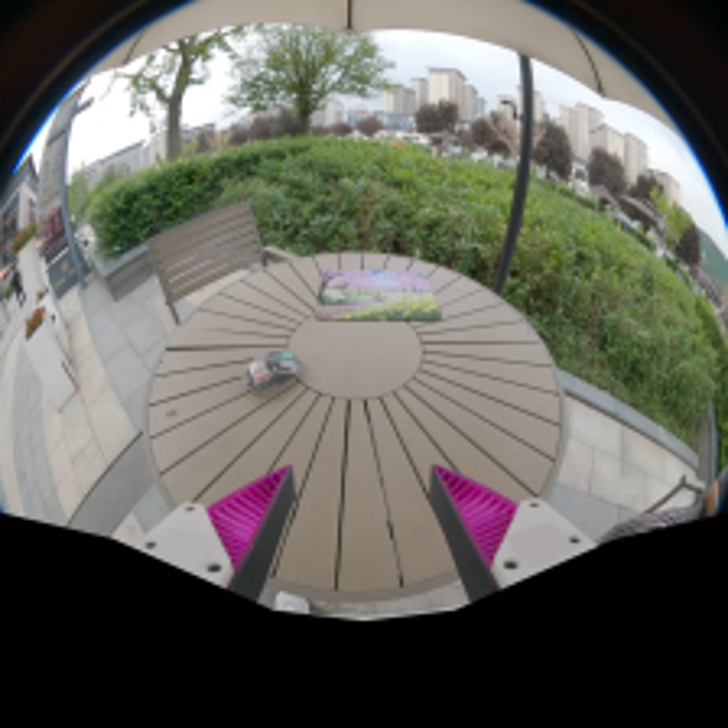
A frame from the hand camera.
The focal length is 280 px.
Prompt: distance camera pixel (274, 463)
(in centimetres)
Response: About 36.0 cm

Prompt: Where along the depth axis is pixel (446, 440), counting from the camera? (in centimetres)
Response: About 39.2 cm

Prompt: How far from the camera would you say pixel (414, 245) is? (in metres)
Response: About 1.902 m

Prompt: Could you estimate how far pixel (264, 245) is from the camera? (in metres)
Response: About 2.459 m

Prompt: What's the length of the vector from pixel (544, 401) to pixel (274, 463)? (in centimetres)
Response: About 46.1 cm

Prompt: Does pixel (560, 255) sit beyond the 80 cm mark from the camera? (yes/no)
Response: Yes

